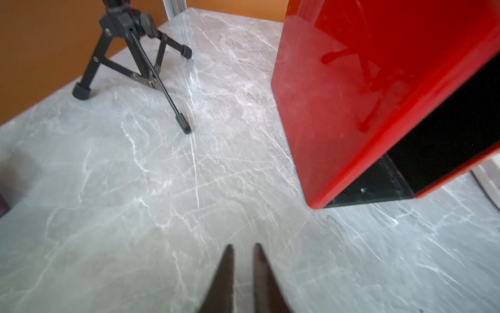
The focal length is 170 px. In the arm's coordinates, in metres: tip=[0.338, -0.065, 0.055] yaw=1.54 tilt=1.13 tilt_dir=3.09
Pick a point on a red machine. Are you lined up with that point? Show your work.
Red machine: at (374, 62)
Where the gripper would land if lowered straight down: (242, 264)
Gap right in the picture ≈ 0.057 m
Gap up in the picture ≈ 0.063 m
Picture right, in the arm's axes = (cos(yaw), sin(yaw)) = (cos(1.54), sin(1.54)) = (0.031, 1.000)
Picture up, in the arm's axes = (-sin(yaw), cos(yaw)) = (-1.000, 0.031)
Move = gap right × picture right + gap up × picture up = 0.057 × (0.031, 1.000) + 0.063 × (-1.000, 0.031) = (-0.061, 0.059) m
New position = tip + move = (0.338, -0.065) + (-0.061, 0.059) = (0.277, -0.006) m
Distance to move = √((-0.061)² + 0.059²) = 0.085 m
Lined up (within 0.02 m)? 0.085 ≥ 0.02, so no
